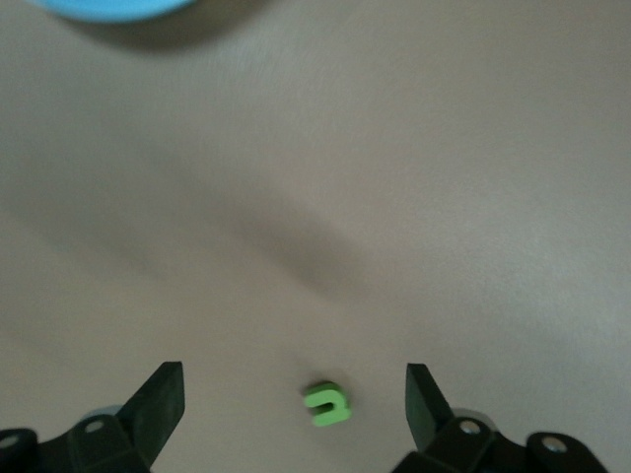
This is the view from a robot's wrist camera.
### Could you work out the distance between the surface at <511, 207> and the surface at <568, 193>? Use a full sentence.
The real-world distance between the surface at <511, 207> and the surface at <568, 193> is approximately 31 millimeters.

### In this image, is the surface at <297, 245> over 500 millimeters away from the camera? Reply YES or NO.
NO

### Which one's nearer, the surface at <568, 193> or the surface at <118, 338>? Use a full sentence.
Of the two, the surface at <568, 193> and the surface at <118, 338>, the one nearest the camera is the surface at <568, 193>.

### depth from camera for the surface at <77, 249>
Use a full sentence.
The surface at <77, 249> has a depth from the camera of 237 millimeters.

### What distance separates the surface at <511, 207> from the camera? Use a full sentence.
The camera is separated from the surface at <511, 207> by 210 millimeters.

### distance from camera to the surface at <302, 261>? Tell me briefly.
The depth at the surface at <302, 261> is 226 millimeters.

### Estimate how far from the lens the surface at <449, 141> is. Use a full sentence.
The camera sees the surface at <449, 141> at a depth of 206 millimeters.

